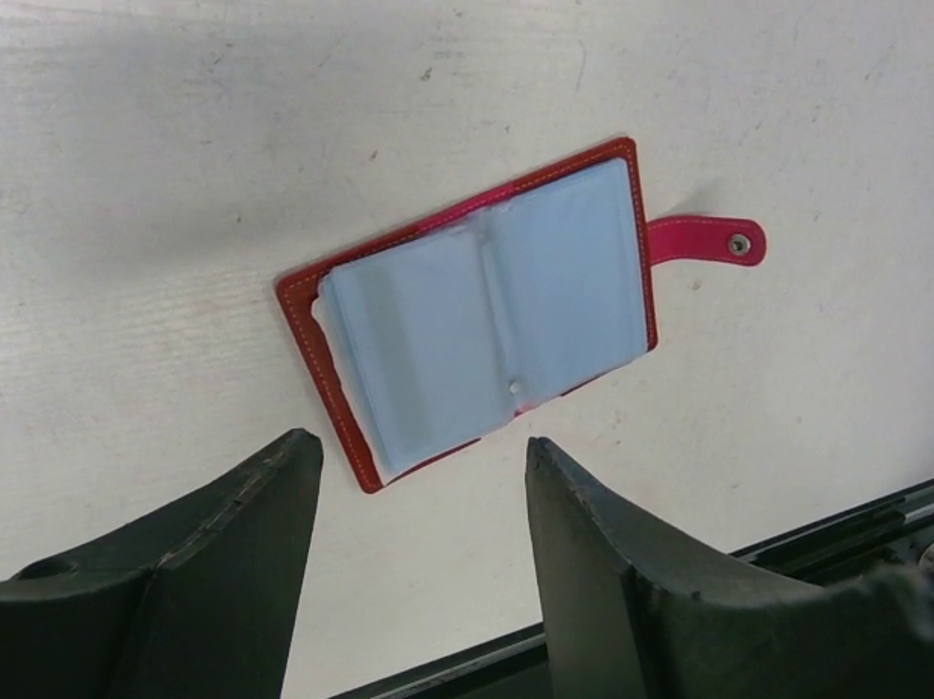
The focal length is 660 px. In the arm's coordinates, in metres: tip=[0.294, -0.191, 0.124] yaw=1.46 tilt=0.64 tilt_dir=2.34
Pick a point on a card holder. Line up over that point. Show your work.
Card holder: pixel (487, 304)
Where the gripper would land: (299, 309)
Error right in the picture ≈ 0.075 m
Error up in the picture ≈ -0.006 m
Picture right, in the arm's axes = (cos(yaw), sin(yaw)) = (cos(1.46), sin(1.46)) = (0.111, 0.994)
Picture up, in the arm's axes = (-sin(yaw), cos(yaw)) = (-0.994, 0.111)
Move = error right · picture right + error up · picture up = 0.075 · (0.111, 0.994) + (-0.006) · (-0.994, 0.111) = (0.014, 0.074) m
New position = tip + move = (0.294, -0.191) + (0.014, 0.074) = (0.308, -0.117) m
Distance to move = √(0.014² + 0.074²) = 0.075 m
Lined up already (within 0.02 m)? 0.075 ≥ 0.02, so no
